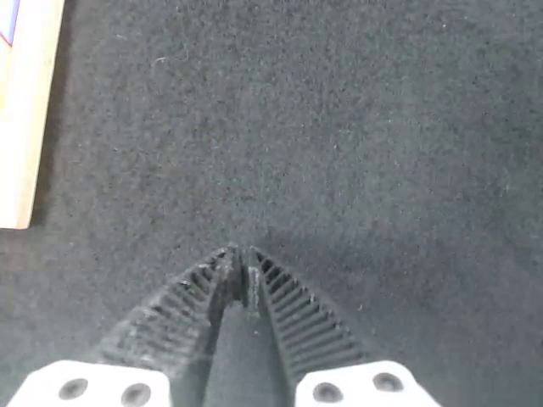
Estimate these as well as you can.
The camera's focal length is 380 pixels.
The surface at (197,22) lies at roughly six inches from the camera.
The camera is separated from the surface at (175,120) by six inches.
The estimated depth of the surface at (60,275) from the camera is five inches.
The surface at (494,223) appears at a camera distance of six inches.
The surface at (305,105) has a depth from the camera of six inches.
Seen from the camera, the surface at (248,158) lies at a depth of six inches.
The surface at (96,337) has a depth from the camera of five inches.
